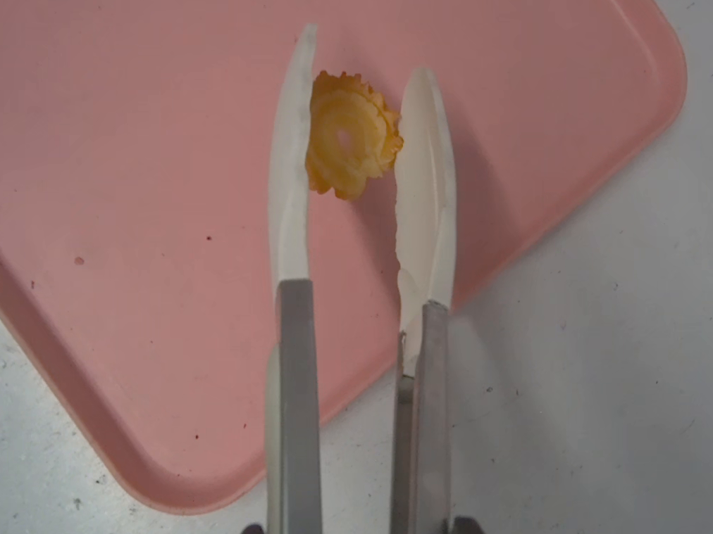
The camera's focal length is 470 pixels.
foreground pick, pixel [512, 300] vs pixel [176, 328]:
pixel [176, 328]
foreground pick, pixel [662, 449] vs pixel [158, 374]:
pixel [158, 374]
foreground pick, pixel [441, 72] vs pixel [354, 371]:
pixel [354, 371]
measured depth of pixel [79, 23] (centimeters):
20
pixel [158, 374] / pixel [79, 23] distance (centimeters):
15
